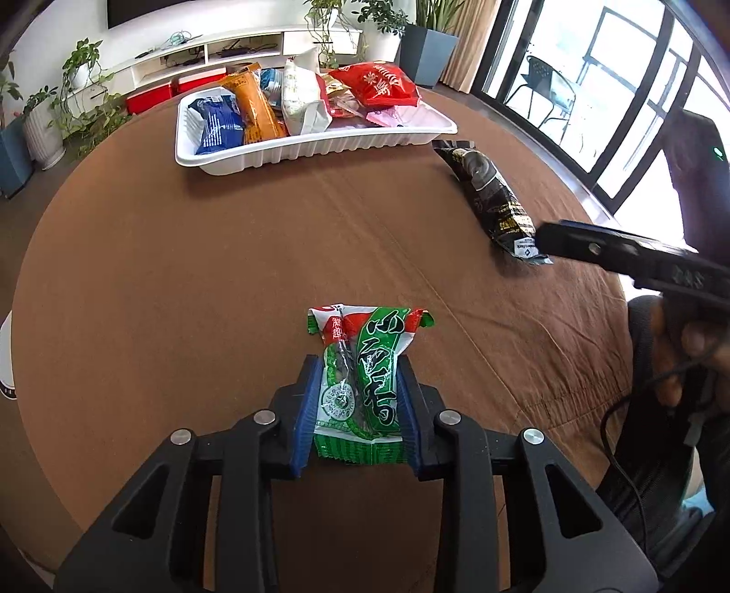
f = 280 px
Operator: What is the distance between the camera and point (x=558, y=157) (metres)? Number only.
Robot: 1.664
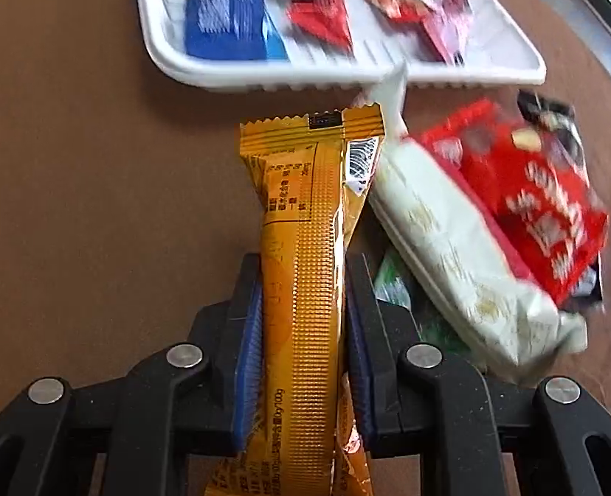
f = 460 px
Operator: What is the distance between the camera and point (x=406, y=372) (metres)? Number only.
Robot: 0.082
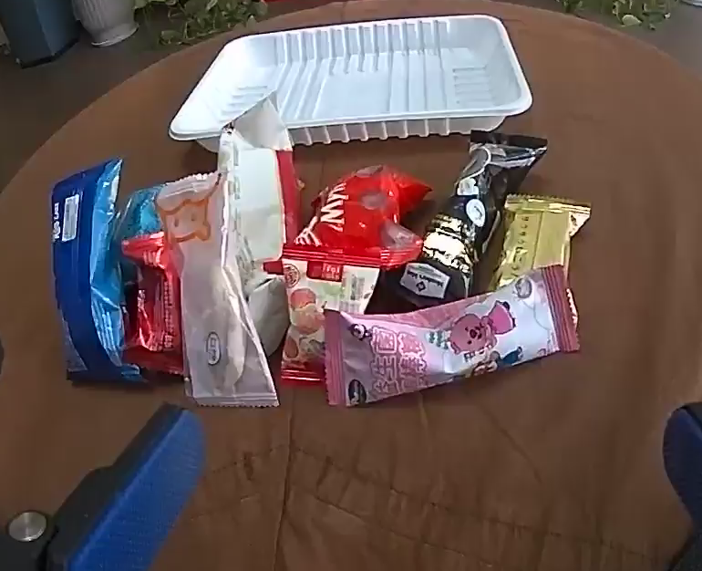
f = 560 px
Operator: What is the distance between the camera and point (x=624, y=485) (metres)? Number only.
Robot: 0.189
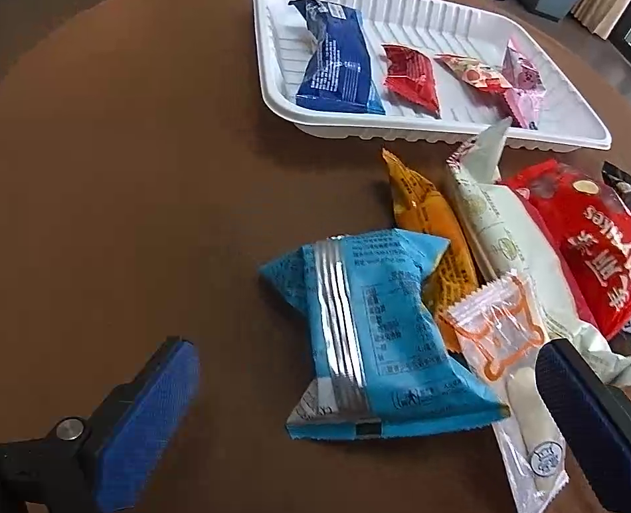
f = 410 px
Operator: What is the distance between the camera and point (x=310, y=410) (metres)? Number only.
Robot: 0.148
